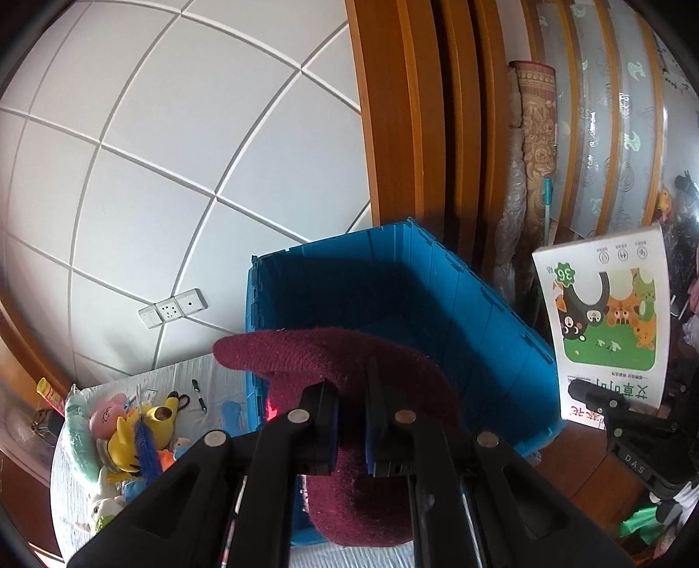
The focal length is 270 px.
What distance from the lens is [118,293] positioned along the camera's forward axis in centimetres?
62.4

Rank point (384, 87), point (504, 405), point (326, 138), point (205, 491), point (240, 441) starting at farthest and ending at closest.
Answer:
point (326, 138), point (384, 87), point (504, 405), point (240, 441), point (205, 491)

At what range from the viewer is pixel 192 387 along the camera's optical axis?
649mm

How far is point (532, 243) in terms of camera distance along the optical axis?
35.72 inches

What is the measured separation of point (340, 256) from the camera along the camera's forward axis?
63.7 centimetres

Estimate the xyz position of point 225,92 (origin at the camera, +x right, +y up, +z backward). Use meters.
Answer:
(-0.307, 0.500, -0.467)

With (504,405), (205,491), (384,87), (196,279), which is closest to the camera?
(205,491)

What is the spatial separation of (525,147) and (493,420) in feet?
2.938

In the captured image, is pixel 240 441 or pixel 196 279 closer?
pixel 240 441

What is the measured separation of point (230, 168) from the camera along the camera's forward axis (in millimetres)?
588

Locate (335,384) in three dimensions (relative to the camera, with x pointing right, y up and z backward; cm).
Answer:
(-0.6, -3.4, -10.3)

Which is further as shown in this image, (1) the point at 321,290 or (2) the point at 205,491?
(1) the point at 321,290

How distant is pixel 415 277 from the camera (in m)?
0.644

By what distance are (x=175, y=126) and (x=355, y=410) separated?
0.735 meters

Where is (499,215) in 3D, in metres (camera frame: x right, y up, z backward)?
(0.512, 0.283, -0.808)

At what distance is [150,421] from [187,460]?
60.9 centimetres

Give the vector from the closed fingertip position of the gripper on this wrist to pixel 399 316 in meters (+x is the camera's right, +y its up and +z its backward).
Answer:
(0.139, -0.020, -0.640)

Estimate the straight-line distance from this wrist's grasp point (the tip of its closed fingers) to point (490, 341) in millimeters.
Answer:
366

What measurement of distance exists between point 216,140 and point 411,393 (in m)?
0.703

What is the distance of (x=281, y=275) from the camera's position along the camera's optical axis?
61.5 cm

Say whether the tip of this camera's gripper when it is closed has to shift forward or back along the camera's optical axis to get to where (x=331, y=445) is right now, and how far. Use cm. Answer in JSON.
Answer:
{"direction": "back", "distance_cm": 5.9}

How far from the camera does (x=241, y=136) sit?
551 mm

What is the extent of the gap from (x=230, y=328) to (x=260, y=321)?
50.7 centimetres

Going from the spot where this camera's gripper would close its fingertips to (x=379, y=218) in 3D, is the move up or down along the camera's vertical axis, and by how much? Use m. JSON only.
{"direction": "up", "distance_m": 0.249}

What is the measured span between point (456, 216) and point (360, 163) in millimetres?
330

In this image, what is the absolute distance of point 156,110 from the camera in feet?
1.359
